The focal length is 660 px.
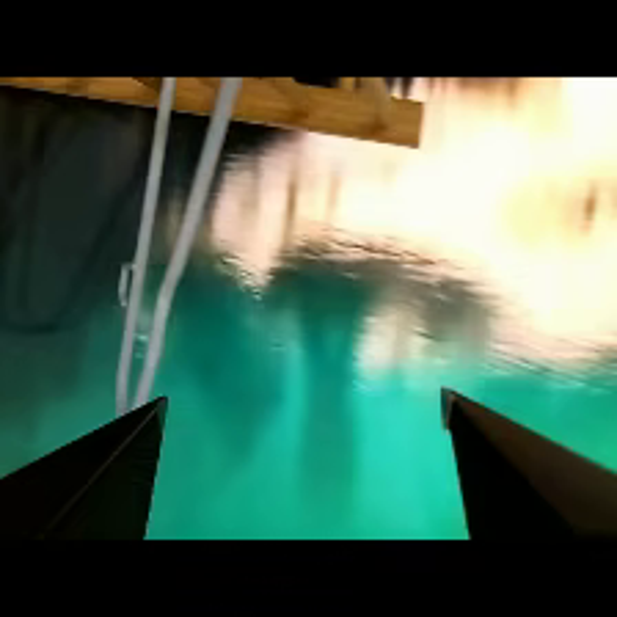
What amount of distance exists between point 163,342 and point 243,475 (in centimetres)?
8.8

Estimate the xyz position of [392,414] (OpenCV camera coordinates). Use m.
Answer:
(0.055, 0.051, 0.351)

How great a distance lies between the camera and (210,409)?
37.5 cm

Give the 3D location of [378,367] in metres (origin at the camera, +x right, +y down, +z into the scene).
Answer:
(0.048, 0.026, 0.352)

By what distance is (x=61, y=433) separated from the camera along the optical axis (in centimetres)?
39.7

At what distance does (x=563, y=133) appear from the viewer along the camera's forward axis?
1.070ft

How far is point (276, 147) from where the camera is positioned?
1.170ft

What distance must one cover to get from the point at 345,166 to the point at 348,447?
15.0 centimetres

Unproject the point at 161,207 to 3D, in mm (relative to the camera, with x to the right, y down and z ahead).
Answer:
(-72, -63, 374)

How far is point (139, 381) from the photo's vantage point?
38.4cm

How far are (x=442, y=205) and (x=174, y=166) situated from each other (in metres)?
0.148

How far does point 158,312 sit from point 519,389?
0.656 feet

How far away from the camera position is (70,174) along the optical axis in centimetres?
38.6

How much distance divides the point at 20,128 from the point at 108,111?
0.189ft

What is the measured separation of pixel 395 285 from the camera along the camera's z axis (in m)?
0.348

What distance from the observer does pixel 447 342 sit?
1.126ft

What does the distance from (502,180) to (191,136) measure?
16.9cm

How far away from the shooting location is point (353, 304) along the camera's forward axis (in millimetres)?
353
